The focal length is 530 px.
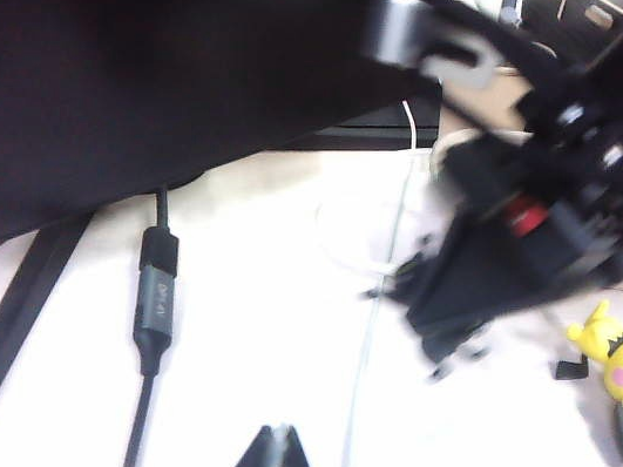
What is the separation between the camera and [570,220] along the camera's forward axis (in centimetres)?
14.4

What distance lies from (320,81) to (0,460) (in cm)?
24.8

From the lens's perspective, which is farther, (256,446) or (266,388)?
(266,388)

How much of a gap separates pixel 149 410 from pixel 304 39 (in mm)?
207

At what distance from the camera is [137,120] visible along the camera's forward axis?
0.268 meters

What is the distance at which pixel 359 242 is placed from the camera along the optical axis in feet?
1.092

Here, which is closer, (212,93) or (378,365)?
(378,365)

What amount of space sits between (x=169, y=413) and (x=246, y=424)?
1.35 inches

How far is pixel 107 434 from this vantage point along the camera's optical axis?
0.227m

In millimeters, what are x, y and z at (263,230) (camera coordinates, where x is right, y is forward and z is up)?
(-30, 339, 2)

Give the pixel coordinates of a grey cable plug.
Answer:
[156,298]

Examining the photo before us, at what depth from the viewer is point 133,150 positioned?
0.276 m

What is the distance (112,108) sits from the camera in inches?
10.08

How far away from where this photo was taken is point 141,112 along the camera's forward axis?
0.874 feet

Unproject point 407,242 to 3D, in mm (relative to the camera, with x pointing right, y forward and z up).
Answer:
(61, 334, -6)

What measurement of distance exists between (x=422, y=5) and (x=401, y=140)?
0.765ft

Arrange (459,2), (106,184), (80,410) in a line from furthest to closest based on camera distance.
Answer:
(106,184)
(80,410)
(459,2)

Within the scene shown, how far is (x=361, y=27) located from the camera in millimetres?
319
